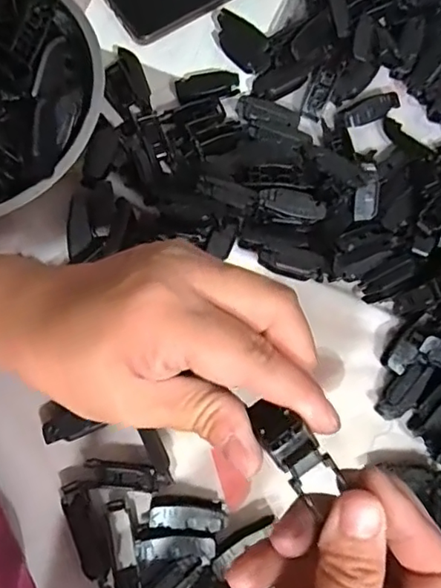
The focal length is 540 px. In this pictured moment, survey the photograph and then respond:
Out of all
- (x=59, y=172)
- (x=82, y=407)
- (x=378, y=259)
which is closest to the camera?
(x=82, y=407)

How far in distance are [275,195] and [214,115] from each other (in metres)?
0.085

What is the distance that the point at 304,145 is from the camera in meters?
0.400

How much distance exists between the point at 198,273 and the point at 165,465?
20.6 centimetres

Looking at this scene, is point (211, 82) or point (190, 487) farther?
point (211, 82)

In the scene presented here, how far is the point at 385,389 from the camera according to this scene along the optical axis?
0.380 m

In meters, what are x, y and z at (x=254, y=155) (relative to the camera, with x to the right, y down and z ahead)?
(0.025, -0.103, 0.396)

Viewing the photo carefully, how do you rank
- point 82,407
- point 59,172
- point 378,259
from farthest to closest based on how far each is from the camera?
point 378,259 > point 59,172 > point 82,407

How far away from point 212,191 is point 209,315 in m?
0.210

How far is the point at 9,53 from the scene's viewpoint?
13.04 inches

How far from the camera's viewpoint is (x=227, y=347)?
17.9 cm

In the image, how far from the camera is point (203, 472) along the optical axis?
1.196 feet

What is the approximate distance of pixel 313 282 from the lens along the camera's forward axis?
38.8 centimetres

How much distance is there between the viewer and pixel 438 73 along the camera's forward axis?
41.7 centimetres

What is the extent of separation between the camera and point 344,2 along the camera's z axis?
414mm

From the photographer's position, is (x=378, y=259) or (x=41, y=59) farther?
(x=378, y=259)

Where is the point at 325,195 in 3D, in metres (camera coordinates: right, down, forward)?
(0.073, -0.069, 0.374)

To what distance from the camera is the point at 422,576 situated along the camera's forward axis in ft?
0.606

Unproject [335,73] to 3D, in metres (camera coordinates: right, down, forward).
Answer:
(0.088, -0.170, 0.411)

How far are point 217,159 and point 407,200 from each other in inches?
5.59

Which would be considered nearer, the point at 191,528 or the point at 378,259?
the point at 191,528

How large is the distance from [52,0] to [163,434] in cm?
30.0

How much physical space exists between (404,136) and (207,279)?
0.980ft
